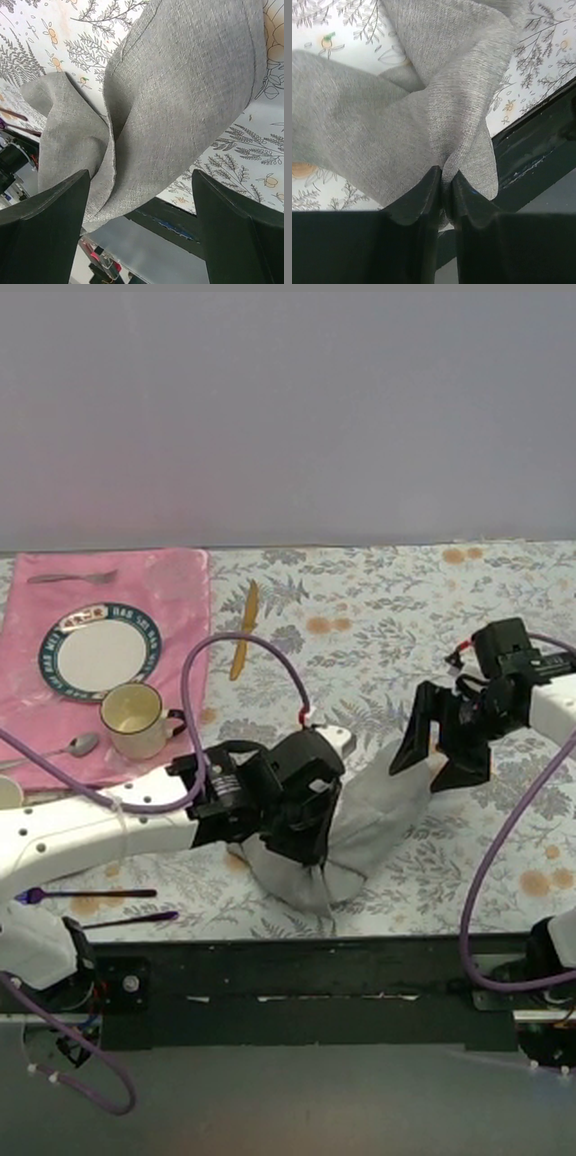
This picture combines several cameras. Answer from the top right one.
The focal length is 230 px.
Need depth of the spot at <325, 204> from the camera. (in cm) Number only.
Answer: 25.6
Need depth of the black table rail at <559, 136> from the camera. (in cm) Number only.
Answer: 31.0
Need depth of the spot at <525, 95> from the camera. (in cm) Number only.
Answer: 27.3
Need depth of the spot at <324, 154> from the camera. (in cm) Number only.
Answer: 21.2
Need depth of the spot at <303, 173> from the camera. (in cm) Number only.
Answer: 23.9
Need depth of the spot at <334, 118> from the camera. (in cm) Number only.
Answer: 19.8
